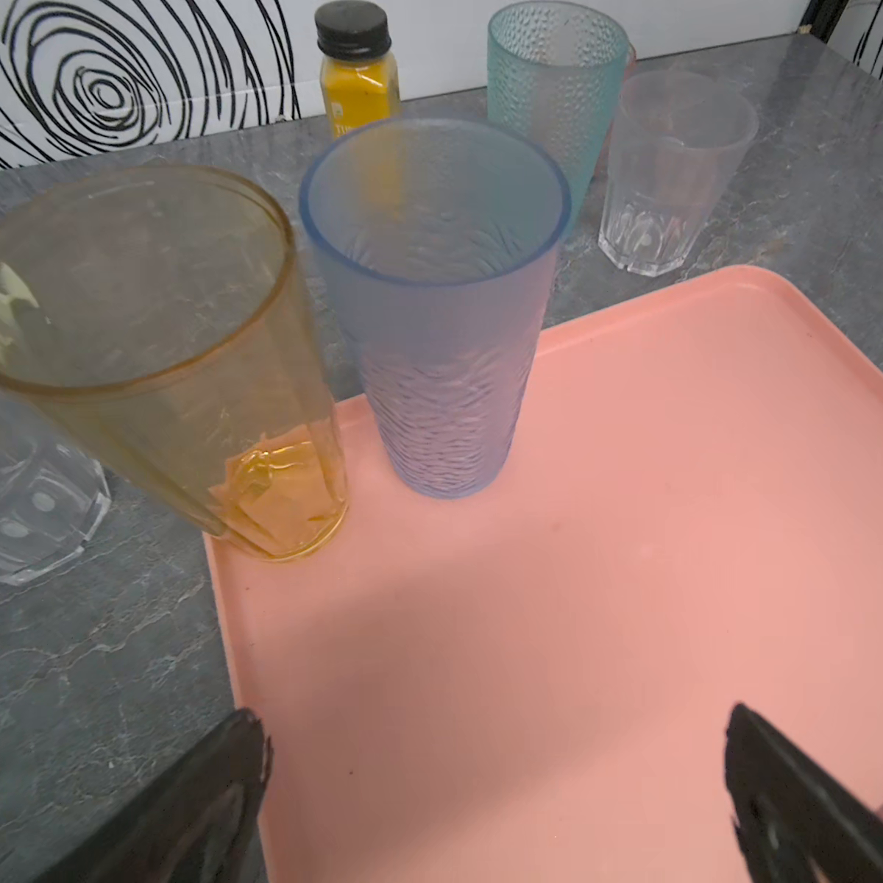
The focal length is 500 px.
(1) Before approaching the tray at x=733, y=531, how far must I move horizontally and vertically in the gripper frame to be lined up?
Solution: Right 4.9 in and down 2.5 in
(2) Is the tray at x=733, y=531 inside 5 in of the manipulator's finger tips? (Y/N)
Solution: N
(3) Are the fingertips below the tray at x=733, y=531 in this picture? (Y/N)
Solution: Y
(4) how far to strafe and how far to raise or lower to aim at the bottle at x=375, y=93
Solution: Left 2.8 in and up 5.3 in
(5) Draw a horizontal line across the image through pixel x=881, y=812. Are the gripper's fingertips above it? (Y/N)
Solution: Y
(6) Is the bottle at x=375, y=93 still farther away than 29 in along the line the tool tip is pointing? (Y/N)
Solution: N
